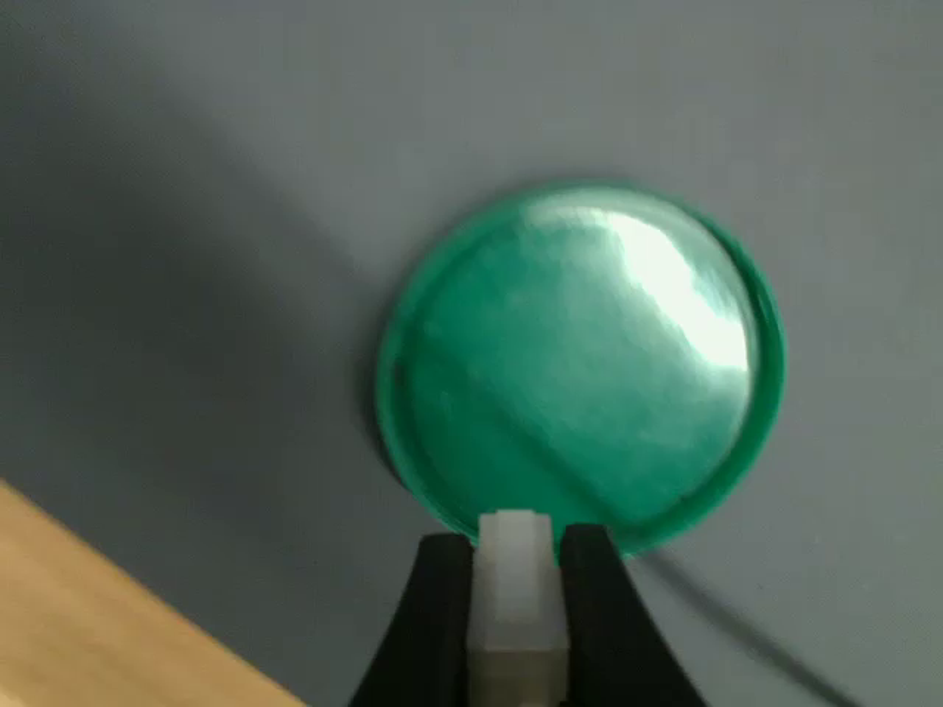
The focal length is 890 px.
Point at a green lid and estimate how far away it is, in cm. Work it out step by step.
Pixel: (581, 368)
Opposite edges: (382, 347), (783, 382)
Size in pixels = √((783 - 382)² + (382 - 347)²) = 403 px
Physical size ≈ 8.9 cm
Distance from the camera = focal length × physical size / size in pixels = 890 × 8.9 / 403 = 19.7 cm
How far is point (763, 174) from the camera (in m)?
0.190
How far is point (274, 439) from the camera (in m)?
0.196
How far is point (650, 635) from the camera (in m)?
0.142
